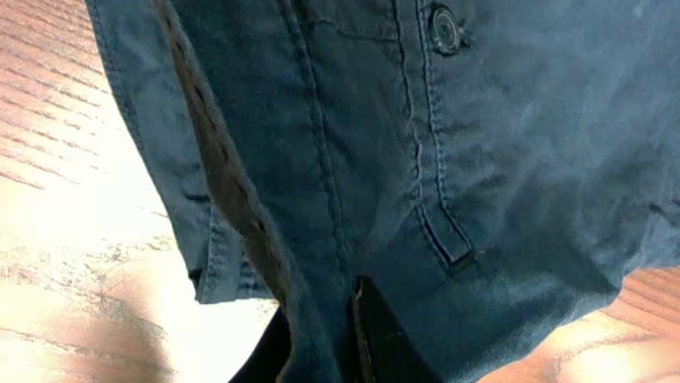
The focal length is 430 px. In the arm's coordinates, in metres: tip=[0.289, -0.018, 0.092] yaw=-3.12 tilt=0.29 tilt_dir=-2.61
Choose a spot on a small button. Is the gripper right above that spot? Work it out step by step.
Small button: pixel (446, 36)
Spot straight below the gripper: (274, 150)
Gap right in the picture ~ 0.077 m
Gap up in the picture ~ 0.050 m
Picture right, in the arm's axes = (cos(yaw), sin(yaw)) = (cos(-3.12), sin(-3.12)) = (-1.000, -0.022)
Picture up, in the arm's axes = (-sin(yaw), cos(yaw)) = (0.022, -1.000)
Move = gap right * picture right + gap up * picture up = 0.077 * (-1.000, -0.022) + 0.050 * (0.022, -1.000) = (-0.076, -0.052) m
Target = tip + move = (0.289, -0.018) + (-0.076, -0.052) = (0.213, -0.070) m
Distance to move = sqrt((-0.076)**2 + (-0.052)**2) = 0.092 m
Lined up (within 0.02 m)? 0.092 >= 0.02, so no
